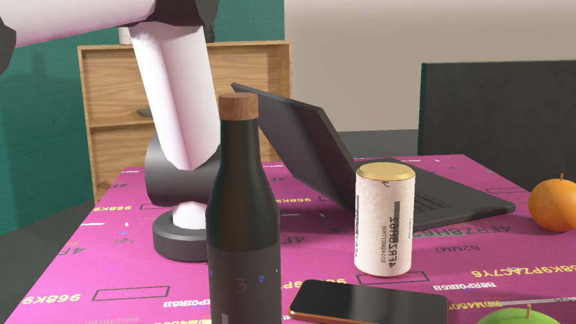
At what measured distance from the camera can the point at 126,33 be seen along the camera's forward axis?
217.6cm

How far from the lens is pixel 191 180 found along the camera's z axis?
0.64 metres

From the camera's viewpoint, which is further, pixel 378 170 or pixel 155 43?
pixel 378 170

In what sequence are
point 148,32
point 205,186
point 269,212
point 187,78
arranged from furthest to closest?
point 205,186 > point 187,78 > point 148,32 > point 269,212

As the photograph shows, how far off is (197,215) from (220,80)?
1.91 m

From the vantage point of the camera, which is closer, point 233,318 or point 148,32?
point 233,318

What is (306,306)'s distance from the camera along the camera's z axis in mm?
532

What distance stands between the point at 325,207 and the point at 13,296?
1764 mm

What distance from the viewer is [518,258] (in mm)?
652

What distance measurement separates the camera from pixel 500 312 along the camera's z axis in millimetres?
397

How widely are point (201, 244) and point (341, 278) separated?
17.3 cm

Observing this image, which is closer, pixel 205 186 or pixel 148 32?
pixel 148 32

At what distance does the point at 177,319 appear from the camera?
52.6 cm

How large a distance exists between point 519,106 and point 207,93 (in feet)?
5.89

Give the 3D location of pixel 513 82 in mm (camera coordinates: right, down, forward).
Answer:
(873, -308, 2052)

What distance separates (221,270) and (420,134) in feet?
5.89

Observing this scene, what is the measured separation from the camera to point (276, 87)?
2604 mm

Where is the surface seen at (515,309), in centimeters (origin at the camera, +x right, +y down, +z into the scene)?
(17.0, 11.1, 39.7)

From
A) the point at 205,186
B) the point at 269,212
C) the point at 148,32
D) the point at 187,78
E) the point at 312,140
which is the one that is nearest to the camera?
the point at 269,212

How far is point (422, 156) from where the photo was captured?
1.15 meters

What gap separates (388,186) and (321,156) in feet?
0.63

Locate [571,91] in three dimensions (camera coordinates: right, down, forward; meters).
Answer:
(1.114, -0.277, 2.083)

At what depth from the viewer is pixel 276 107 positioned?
773 millimetres
